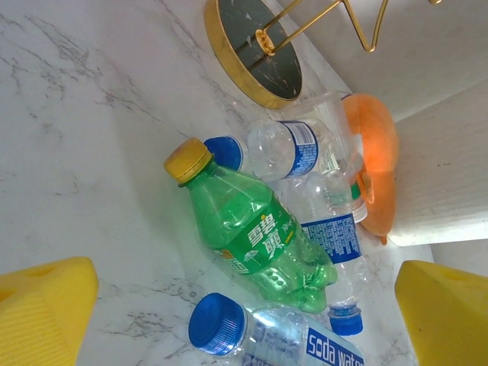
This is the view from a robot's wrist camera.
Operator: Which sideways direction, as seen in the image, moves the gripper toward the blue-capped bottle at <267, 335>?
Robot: Right.
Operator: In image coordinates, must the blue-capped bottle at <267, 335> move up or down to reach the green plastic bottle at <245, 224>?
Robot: Up.
